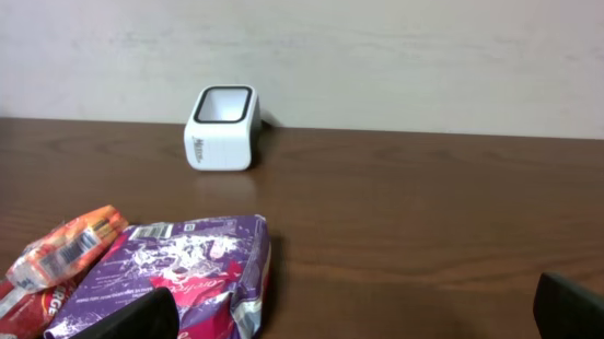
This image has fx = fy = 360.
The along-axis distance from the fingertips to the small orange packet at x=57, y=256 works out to 5.6 inches.
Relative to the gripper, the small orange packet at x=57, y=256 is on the left.
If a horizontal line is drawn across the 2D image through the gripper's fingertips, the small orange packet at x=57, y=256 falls above it.
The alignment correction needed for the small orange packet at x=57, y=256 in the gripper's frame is 8.5 inches left and 3.4 inches down.
